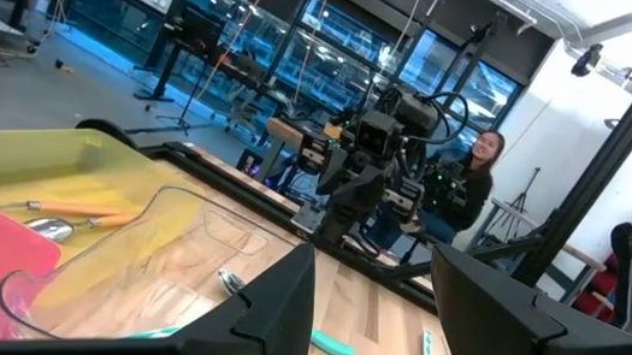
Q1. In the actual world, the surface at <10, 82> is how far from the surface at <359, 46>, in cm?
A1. about 284.3 cm

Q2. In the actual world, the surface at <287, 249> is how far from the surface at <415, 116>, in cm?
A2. about 31.2 cm

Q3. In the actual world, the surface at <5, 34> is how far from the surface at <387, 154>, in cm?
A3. about 377.7 cm

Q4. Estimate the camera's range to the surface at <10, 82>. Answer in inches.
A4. about 107.4 in

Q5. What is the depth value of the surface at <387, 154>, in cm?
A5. about 51.2 cm

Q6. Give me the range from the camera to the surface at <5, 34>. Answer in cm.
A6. about 316.2 cm

